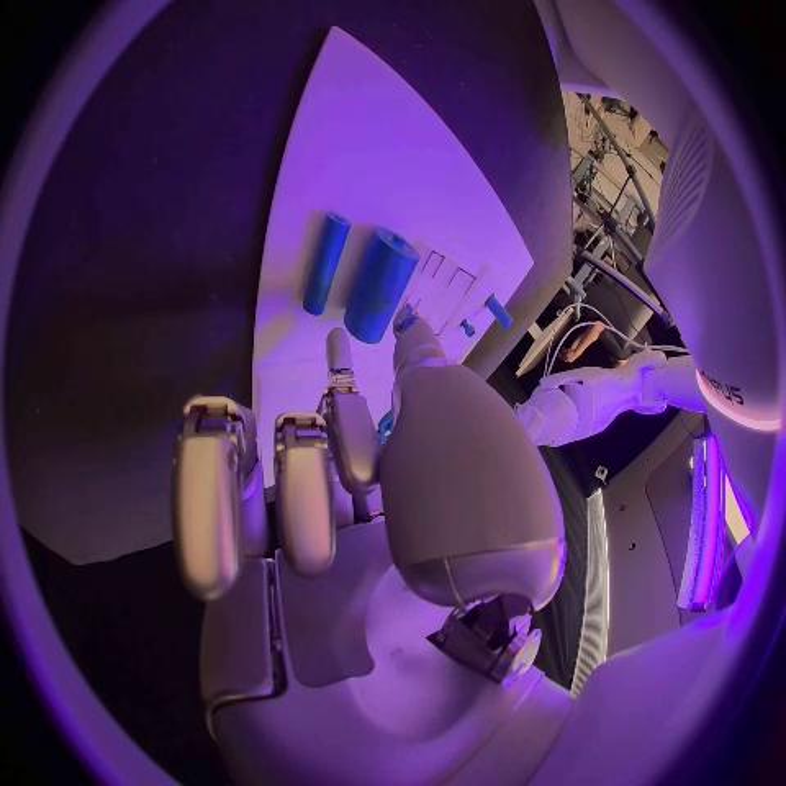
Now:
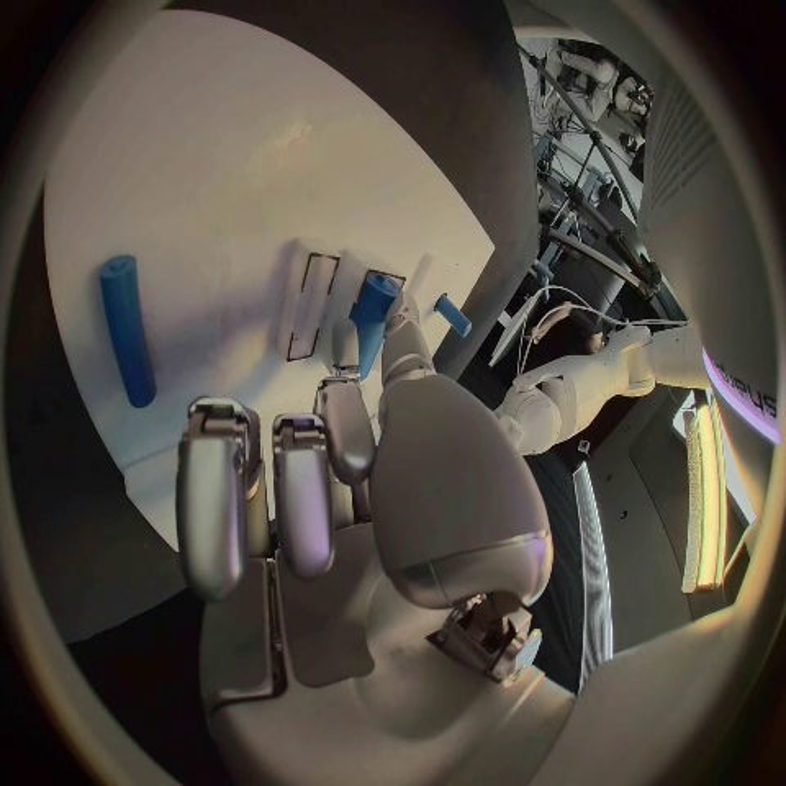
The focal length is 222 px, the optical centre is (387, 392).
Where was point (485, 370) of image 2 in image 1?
[510, 379]
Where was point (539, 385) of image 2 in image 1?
[561, 386]
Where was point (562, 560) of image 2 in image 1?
[567, 581]
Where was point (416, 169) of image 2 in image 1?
[489, 203]
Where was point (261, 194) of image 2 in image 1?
[410, 204]
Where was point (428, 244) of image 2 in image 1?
[487, 254]
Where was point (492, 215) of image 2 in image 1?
[533, 236]
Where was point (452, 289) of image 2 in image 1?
[499, 290]
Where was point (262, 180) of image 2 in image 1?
[413, 196]
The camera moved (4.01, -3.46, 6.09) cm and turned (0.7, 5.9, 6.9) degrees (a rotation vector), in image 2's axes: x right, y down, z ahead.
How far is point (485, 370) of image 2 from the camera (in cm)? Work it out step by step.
Same point in image 1: (510, 379)
Lens distortion: too large to triangulate
Depth ≈ 204.0 cm
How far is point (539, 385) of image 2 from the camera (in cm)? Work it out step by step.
Same point in image 1: (561, 386)
Lens distortion: too large to triangulate
Depth ≈ 31.7 cm
